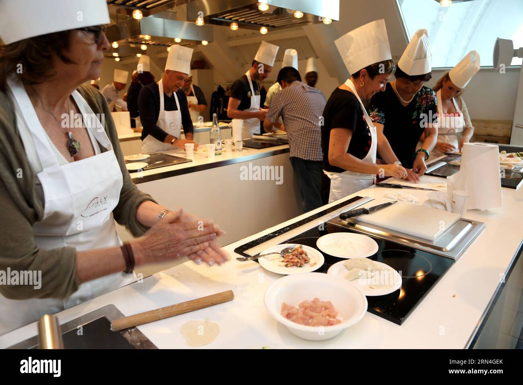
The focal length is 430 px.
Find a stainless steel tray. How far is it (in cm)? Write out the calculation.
Position in the image: (437, 245)
Opposite edges: (329, 222), (472, 239)
Span in pixels = sqrt((472 - 329)**2 + (239 - 222)**2) = 144 px
Real span ~ 47.6 cm
Distance = focal length * real span / span in pixels = 430 * 47.6 / 144 = 142.1 cm
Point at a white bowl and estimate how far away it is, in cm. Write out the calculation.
Position in the image: (323, 292)
Opposite edges: (266, 297), (366, 307)
Span in pixels = sqrt((366 - 266)**2 + (307 - 297)**2) = 100 px
Real span ~ 24.5 cm
Distance = focal length * real span / span in pixels = 430 * 24.5 / 100 = 105.3 cm
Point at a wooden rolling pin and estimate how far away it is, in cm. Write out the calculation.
Position in the image: (171, 310)
Opposite edges: (111, 327), (233, 294)
Span in pixels = sqrt((233 - 111)**2 + (327 - 294)**2) = 126 px
Real span ~ 29.8 cm
Distance = focal length * real span / span in pixels = 430 * 29.8 / 126 = 101.7 cm
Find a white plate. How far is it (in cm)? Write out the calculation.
Position in the image: (365, 287)
Opposite edges: (327, 270), (400, 285)
Span in pixels = sqrt((400 - 327)**2 + (285 - 270)**2) = 75 px
Real span ~ 20.0 cm
Distance = focal length * real span / span in pixels = 430 * 20.0 / 75 = 114.7 cm
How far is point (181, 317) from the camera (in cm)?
102.2
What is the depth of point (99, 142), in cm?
128.2
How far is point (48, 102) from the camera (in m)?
1.125
